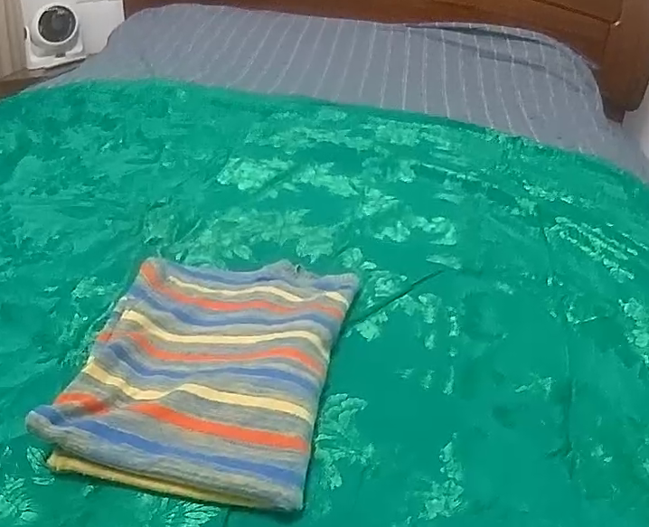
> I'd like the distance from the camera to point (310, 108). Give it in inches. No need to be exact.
That's 42 inches.
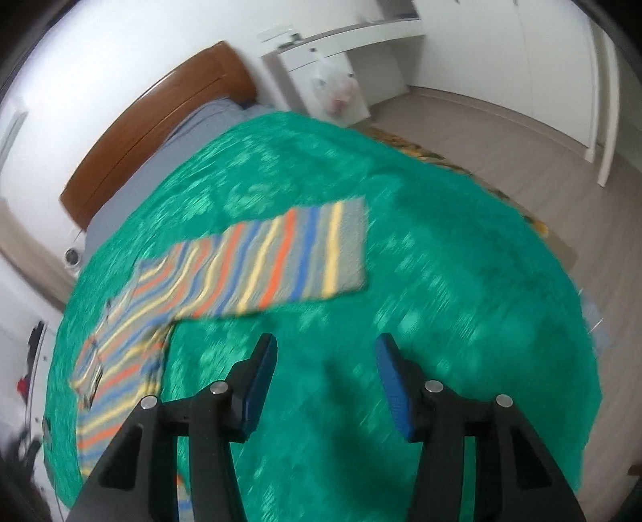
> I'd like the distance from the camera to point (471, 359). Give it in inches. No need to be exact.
That's 5 inches.
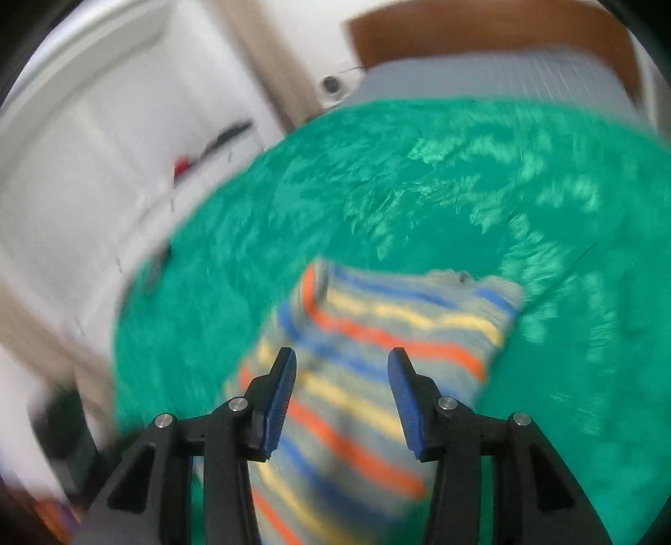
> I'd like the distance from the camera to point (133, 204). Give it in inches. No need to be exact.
That's 68 inches.
